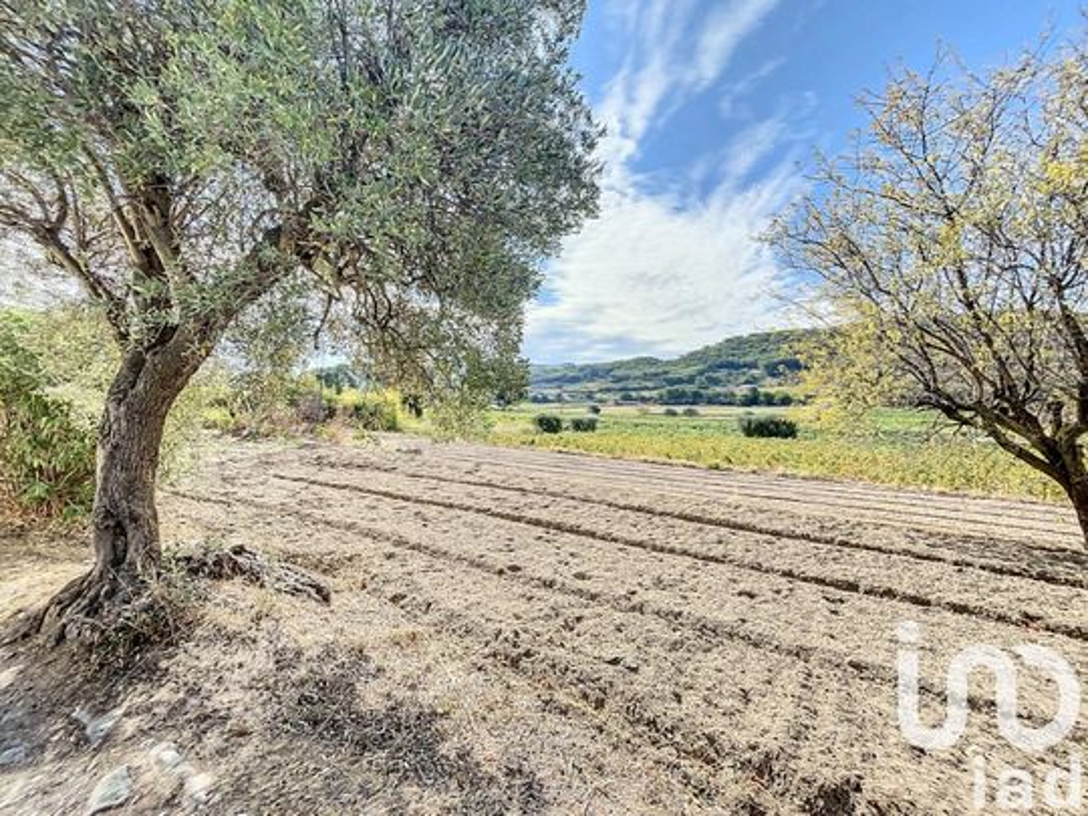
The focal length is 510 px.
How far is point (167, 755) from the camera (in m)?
3.25
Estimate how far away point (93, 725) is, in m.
3.58
